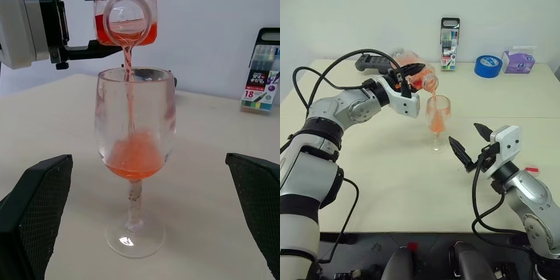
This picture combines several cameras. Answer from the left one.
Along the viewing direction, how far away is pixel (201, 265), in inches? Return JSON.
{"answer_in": 9}
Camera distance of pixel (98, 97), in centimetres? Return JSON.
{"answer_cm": 17}
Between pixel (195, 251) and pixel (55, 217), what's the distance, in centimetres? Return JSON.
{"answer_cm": 19}
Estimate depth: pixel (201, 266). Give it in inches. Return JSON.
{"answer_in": 9}
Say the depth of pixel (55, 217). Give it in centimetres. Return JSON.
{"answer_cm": 8}
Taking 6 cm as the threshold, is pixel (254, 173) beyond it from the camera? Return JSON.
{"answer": true}
